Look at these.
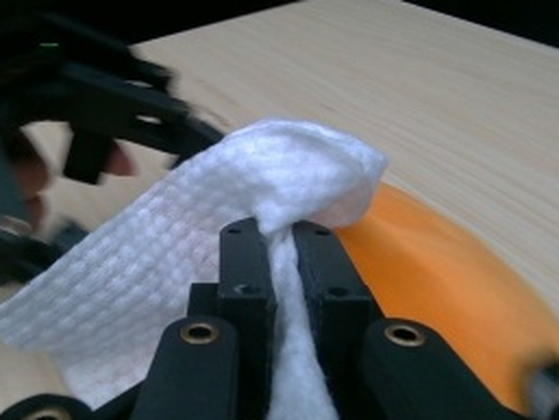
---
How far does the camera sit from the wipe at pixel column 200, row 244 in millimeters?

116 millimetres

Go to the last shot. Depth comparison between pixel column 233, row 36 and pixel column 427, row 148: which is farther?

pixel column 233, row 36

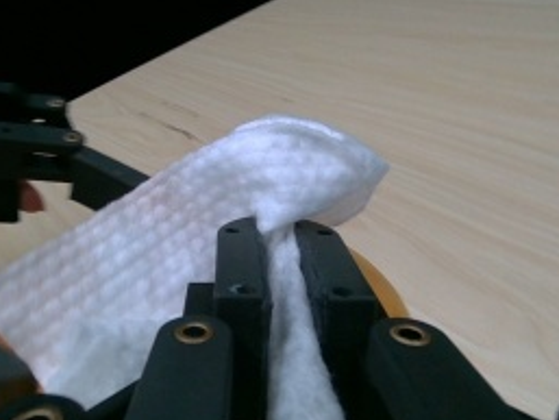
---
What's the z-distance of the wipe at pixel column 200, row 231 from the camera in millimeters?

122 millimetres

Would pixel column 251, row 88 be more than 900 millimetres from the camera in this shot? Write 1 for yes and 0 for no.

0

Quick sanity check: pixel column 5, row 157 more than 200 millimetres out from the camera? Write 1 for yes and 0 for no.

0

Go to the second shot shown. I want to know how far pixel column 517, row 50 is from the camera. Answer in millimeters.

390 millimetres

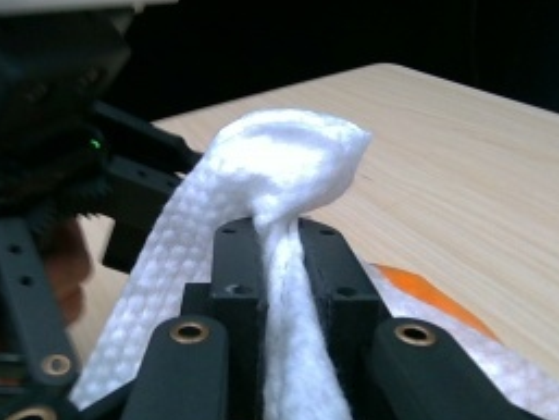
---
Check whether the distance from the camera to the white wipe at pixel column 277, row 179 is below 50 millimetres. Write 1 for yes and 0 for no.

0

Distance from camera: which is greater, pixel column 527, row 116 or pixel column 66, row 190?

pixel column 527, row 116

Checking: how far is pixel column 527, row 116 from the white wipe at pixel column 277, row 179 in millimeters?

510 millimetres

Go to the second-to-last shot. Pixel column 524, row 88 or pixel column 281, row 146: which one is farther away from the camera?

pixel column 524, row 88

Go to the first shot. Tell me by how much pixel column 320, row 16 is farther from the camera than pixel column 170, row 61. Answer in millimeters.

103 millimetres

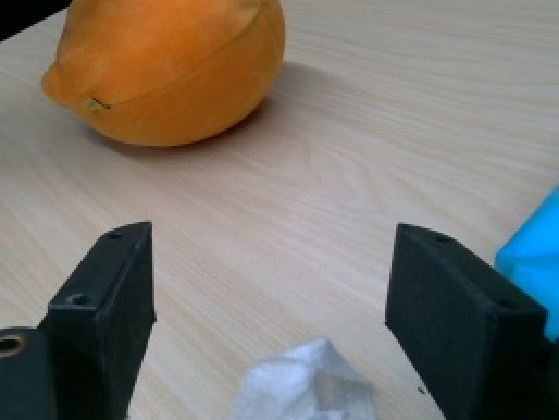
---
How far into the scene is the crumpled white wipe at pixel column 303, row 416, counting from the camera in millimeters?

146 millimetres

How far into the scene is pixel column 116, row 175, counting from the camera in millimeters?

296 millimetres

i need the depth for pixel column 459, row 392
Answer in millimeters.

79 millimetres

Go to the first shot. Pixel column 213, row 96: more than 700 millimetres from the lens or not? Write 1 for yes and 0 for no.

0

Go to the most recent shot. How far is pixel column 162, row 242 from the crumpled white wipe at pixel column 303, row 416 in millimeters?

129 millimetres

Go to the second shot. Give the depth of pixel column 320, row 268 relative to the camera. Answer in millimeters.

86 millimetres

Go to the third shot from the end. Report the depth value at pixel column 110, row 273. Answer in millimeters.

115 millimetres

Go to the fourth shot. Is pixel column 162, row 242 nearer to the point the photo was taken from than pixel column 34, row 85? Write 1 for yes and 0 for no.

1

